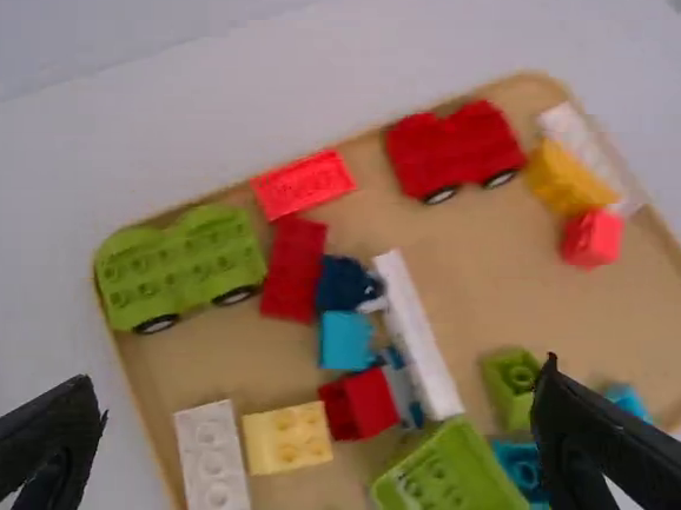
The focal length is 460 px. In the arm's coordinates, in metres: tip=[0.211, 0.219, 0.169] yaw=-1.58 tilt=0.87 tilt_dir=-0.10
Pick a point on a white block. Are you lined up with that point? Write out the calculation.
White block: pixel (211, 463)
Going straight down, the gripper lands at: (279, 419)
Gap right in the image ≈ -0.037 m
Gap up in the image ≈ -0.023 m
Image right, in the arm's axes = (cos(yaw), sin(yaw)) = (cos(-1.58), sin(-1.58)) = (-0.009, -1.000)
Image up, in the arm's axes = (-sin(yaw), cos(yaw)) = (1.000, -0.009)
Move = gap right · image right + gap up · image up = -0.037 · (-0.009, -1.000) + (-0.023) · (1.000, -0.009) = (-0.023, 0.037) m
New position = tip + move = (0.211, 0.219) + (-0.023, 0.037) = (0.188, 0.256) m
Distance to move = √((-0.023)² + 0.037²) = 0.044 m
Lined up (within 0.02 m)? 0.044 ≥ 0.02, so no
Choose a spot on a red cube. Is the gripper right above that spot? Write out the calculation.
Red cube: pixel (593, 240)
Going straight down, the gripper lands at: (279, 419)
Gap right in the image ≈ 0.204 m
Gap up in the image ≈ 0.109 m
Image right, in the arm's axes = (cos(yaw), sin(yaw)) = (cos(-1.58), sin(-1.58)) = (-0.009, -1.000)
Image up, in the arm's axes = (-sin(yaw), cos(yaw)) = (1.000, -0.009)
Move = gap right · image right + gap up · image up = 0.204 · (-0.009, -1.000) + 0.109 · (1.000, -0.009) = (0.107, -0.205) m
New position = tip + move = (0.211, 0.219) + (0.107, -0.205) = (0.318, 0.014) m
Distance to move = √(0.107² + (-0.205)²) = 0.231 m
Lined up (within 0.02 m)? 0.231 ≥ 0.02, so no
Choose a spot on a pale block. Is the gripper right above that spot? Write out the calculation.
Pale block: pixel (289, 437)
Going straight down, the gripper lands at: (279, 419)
Gap right in the image ≈ 0.005 m
Gap up in the image ≈ -0.010 m
Image right, in the arm's axes = (cos(yaw), sin(yaw)) = (cos(-1.58), sin(-1.58)) = (-0.009, -1.000)
Image up, in the arm's axes = (-sin(yaw), cos(yaw)) = (1.000, -0.009)
Move = gap right · image right + gap up · image up = 0.005 · (-0.009, -1.000) + (-0.010) · (1.000, -0.009) = (-0.010, -0.005) m
New position = tip + move = (0.211, 0.219) + (-0.010, -0.005) = (0.201, 0.214) m
Distance to move = √((-0.010)² + (-0.005)²) = 0.011 m
Lined up (within 0.02 m)? 0.011 < 0.02, so yes
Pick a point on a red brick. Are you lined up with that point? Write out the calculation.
Red brick: pixel (359, 402)
Going straight down, the gripper lands at: (279, 419)
Gap right in the image ≈ 0.045 m
Gap up in the image ≈ 0.008 m
Image right, in the arm's axes = (cos(yaw), sin(yaw)) = (cos(-1.58), sin(-1.58)) = (-0.009, -1.000)
Image up, in the arm's axes = (-sin(yaw), cos(yaw)) = (1.000, -0.009)
Move = gap right · image right + gap up · image up = 0.045 · (-0.009, -1.000) + 0.008 · (1.000, -0.009) = (0.008, -0.045) m
New position = tip + move = (0.211, 0.219) + (0.008, -0.045) = (0.219, 0.174) m
Distance to move = √(0.008² + (-0.045)²) = 0.046 m
Lined up (within 0.02 m)? 0.046 ≥ 0.02, so no
